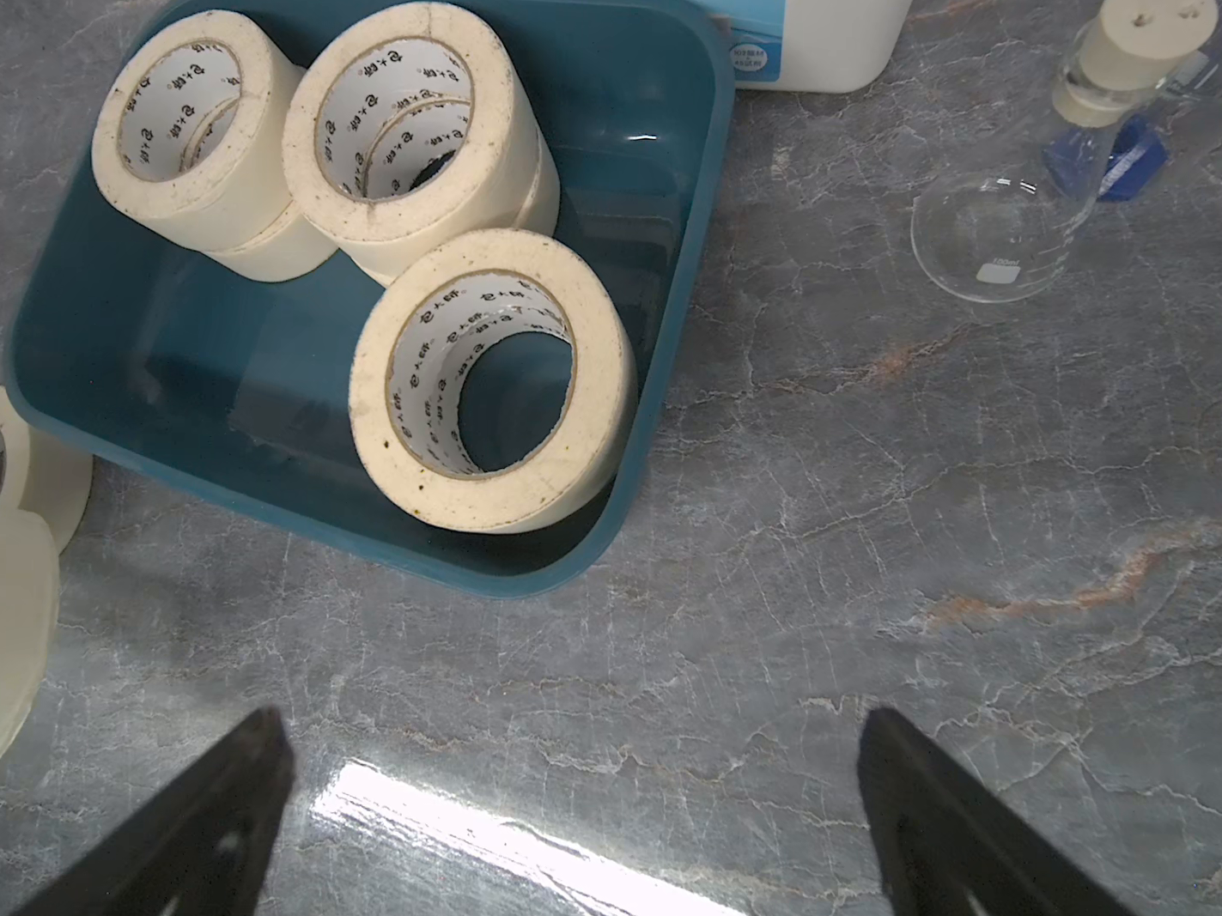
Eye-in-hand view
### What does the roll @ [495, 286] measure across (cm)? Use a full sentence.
Side to side, the width of the roll @ [495, 286] is about 11.9 cm.

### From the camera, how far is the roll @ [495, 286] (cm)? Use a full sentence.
The distance from the camera to the roll @ [495, 286] comes out to 24.7 cm.

